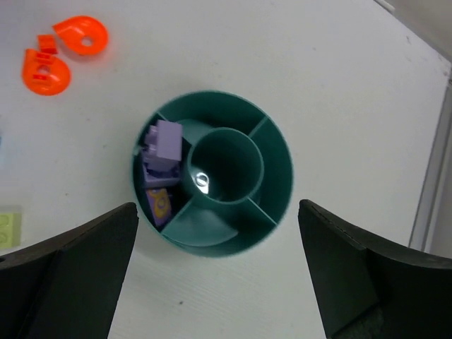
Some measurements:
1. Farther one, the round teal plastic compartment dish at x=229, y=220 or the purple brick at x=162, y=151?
round teal plastic compartment dish
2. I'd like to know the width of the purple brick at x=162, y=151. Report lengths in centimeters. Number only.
2.8
